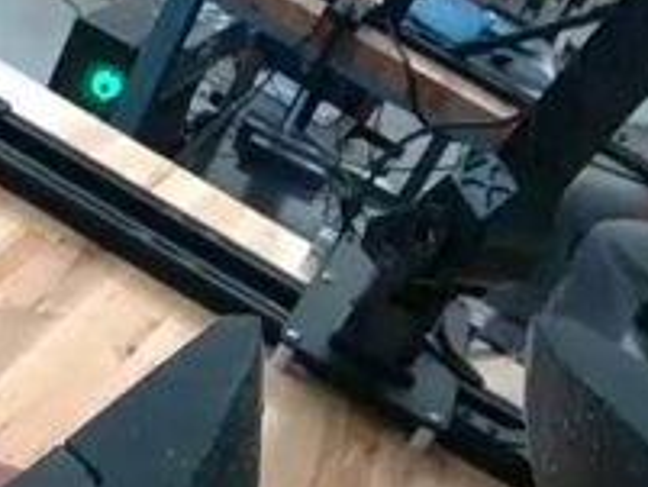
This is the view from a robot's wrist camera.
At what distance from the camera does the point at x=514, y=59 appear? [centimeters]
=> 197.7 cm
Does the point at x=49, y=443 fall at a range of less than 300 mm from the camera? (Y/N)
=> N
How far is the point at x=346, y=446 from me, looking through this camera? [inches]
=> 25.9 in
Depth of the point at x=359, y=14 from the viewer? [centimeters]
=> 176.0 cm
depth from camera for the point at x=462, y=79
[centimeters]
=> 174.8 cm
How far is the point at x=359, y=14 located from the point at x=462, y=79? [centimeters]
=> 20.6 cm
